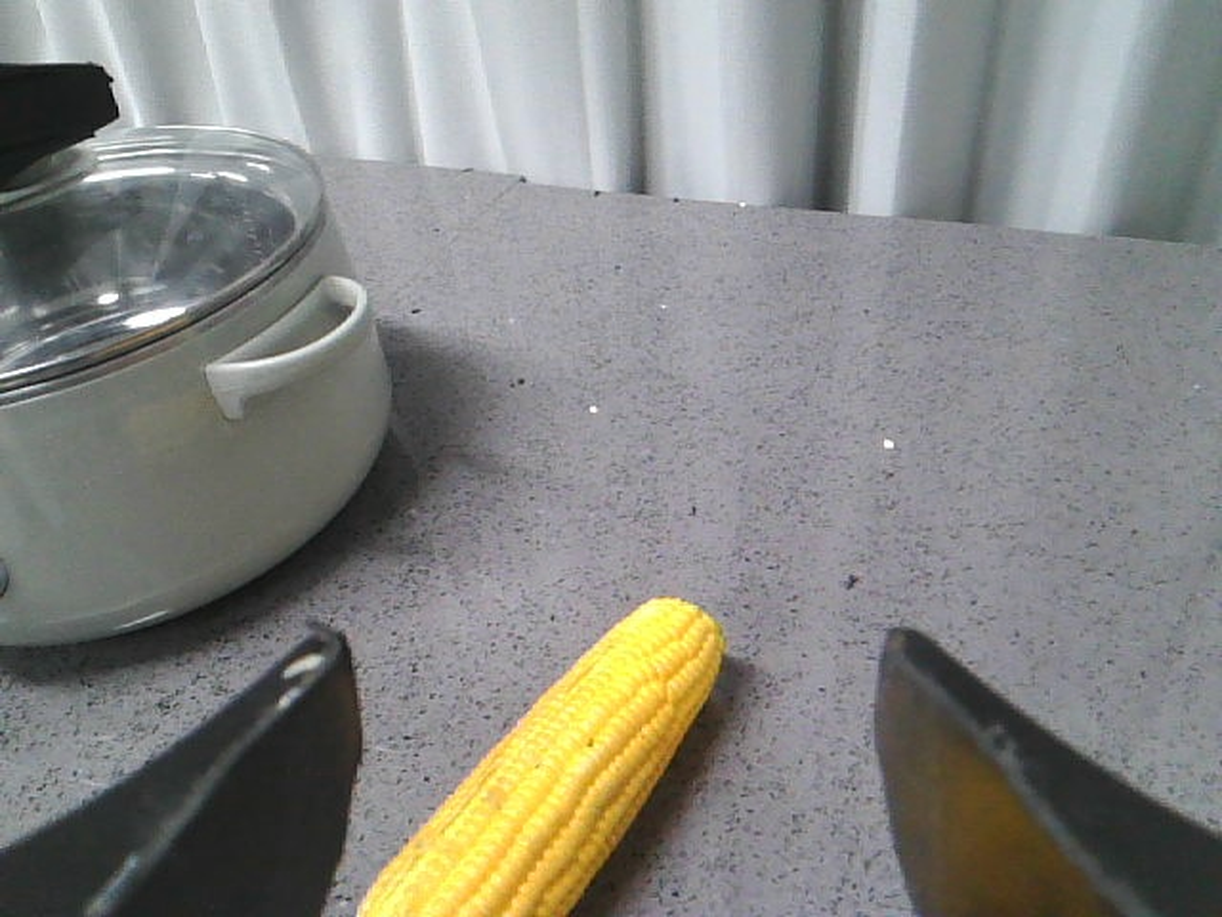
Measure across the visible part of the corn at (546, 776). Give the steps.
Actual size ≈ 4.7 cm
Edge pixels: (505, 738), (618, 841)
Size in pixels = √((618 − 505)² + (841 − 738)²) = 153 px
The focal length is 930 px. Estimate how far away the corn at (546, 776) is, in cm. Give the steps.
Distance = focal length × actual size ÷ size in pixels = 930 × 4.7 ÷ 153 = 28.6 cm
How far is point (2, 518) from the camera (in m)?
0.335
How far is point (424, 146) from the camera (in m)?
0.761
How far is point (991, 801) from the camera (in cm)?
8.5
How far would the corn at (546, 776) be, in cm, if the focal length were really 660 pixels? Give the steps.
Distance = focal length × actual size ÷ size in pixels = 660 × 4.7 ÷ 153 = 20.3 cm
